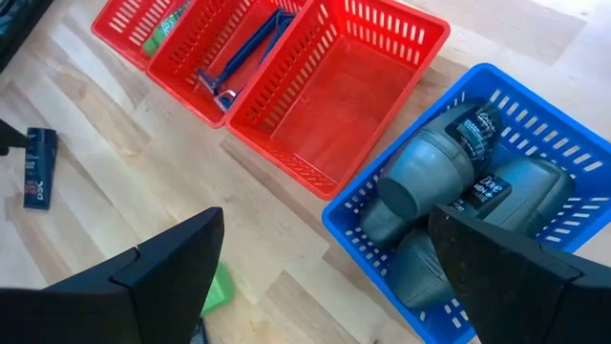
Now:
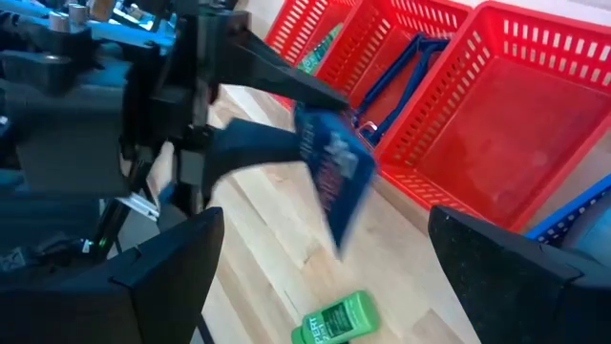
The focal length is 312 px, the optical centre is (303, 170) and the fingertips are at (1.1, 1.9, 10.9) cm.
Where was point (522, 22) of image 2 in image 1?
[358, 0]
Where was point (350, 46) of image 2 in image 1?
[210, 12]
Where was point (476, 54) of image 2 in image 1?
[325, 29]
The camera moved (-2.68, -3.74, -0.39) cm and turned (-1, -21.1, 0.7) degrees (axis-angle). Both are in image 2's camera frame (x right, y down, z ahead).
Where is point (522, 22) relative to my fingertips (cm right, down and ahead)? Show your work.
Match in image 1: (358, 0)
Lens distortion: small
Without the rotation = (358, 0) rotated by (1, 21.1, -0.7) degrees = (490, -35)
Shift in y = -35 - 22 = -57 px
Pixels from centre = -35 - 170 = -205 px
Depth = (focal length * move down - pixels from centre * move ahead) / shift = (312 * (-3.74) - (-205) * (-0.39)) / (-57) = (-1166.88 - 79.95) / (-57) = -1246.83 / (-57) = 21.9 cm
Right of the camera ~ 15.7 cm
Down from the camera ~ -10.6 cm
From the fingertips = (right, down, depth) - fingertips = (15.7, -10.6, 21.9) - (1.1, 1.9, 10.9) = (14.6, -12.5, 11.0) cm
Would closing now pinch that exact spot? no
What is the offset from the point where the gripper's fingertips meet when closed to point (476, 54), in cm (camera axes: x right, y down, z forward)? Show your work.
Match in image 1: (325, 29)
Lens distortion: small
Without the rotation = (325, 29) rotated by (1, 21.1, -0.7) degrees = (448, 7)
Shift in y = 7 - 54 = -47 px
Pixels from centre = 7 - 170 = -163 px
Depth = (focal length * move down - pixels from centre * move ahead) / shift = (312 * (-3.74) - (-163) * (-0.39)) / (-47) = (-1166.88 - 63.57) / (-47) = -1230.45 / (-47) = 26.2 cm
Right of the camera ~ 14.8 cm
Down from the camera ~ -9.8 cm
From the fingertips = (right, down, depth) - fingertips = (14.8, -9.8, 26.2) - (1.1, 1.9, 10.9) = (13.7, -11.7, 15.3) cm
Would closing now pinch that exact spot? no
